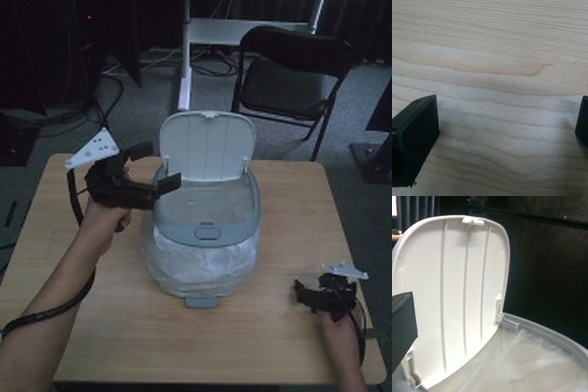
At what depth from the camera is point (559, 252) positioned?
3.925ft

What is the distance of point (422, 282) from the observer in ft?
0.460

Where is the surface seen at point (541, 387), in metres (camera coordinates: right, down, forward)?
(0.072, 0.131, 0.260)

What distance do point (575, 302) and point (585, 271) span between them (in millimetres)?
209

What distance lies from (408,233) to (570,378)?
0.236 m

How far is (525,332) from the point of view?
0.862 ft

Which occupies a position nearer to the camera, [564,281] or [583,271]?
[583,271]

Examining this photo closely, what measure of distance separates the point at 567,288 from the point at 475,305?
1.137m

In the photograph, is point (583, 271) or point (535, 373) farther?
point (583, 271)

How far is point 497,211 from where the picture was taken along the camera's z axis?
4.220ft

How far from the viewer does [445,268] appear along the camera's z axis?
6.26 inches

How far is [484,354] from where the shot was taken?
275mm

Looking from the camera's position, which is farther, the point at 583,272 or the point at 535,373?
the point at 583,272

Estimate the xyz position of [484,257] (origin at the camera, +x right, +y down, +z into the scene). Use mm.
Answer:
(-6, -40, 205)

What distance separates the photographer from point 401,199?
1.885m

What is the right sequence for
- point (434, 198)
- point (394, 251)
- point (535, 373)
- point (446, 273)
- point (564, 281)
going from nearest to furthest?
point (394, 251)
point (446, 273)
point (535, 373)
point (564, 281)
point (434, 198)

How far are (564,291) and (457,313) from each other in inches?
46.17

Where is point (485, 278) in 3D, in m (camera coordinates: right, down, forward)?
(-0.005, -0.018, 0.218)

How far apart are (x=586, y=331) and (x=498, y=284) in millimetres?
1173

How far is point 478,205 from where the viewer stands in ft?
4.516

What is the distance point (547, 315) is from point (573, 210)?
689 mm

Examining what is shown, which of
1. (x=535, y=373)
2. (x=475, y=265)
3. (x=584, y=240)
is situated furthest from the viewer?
(x=584, y=240)

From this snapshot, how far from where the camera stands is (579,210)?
1078 millimetres
